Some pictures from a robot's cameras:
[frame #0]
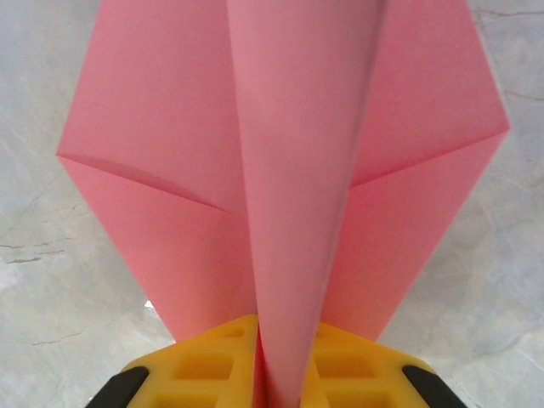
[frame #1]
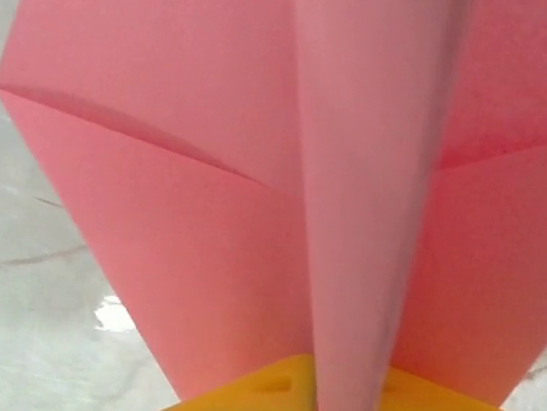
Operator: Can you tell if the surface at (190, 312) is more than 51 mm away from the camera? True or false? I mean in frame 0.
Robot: true
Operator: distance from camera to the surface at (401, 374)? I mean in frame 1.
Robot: 80 mm
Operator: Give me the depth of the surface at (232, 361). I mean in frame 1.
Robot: 103 mm
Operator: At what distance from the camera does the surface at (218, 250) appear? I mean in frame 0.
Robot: 88 mm
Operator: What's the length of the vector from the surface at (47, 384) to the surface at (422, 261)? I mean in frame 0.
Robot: 119 mm
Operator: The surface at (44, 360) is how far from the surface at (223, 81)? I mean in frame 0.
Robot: 100 mm
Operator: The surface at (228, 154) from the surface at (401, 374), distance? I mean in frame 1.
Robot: 42 mm
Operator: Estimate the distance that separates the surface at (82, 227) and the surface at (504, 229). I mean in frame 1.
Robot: 71 mm
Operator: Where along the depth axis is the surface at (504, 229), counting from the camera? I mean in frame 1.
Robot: 84 mm
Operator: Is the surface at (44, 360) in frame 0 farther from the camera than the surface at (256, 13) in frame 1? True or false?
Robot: true
